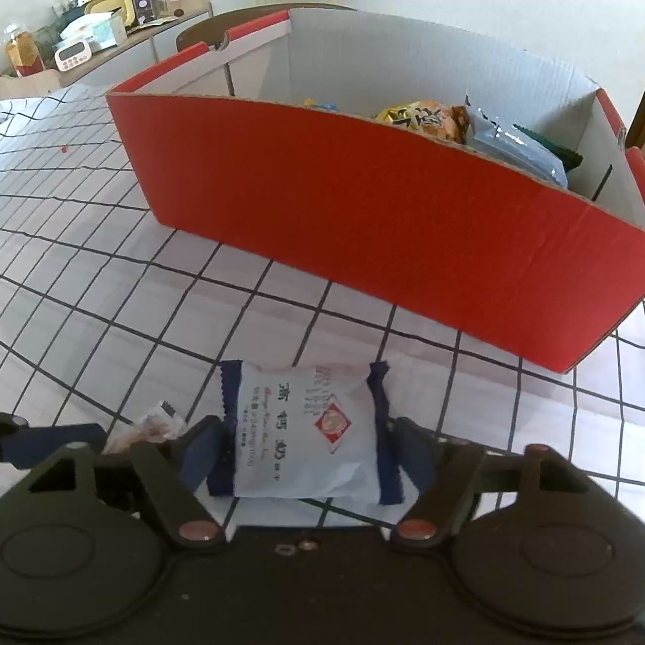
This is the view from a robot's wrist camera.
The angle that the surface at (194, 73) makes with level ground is 90 degrees.
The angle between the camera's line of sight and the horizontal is 58 degrees.
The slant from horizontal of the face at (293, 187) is 84 degrees.
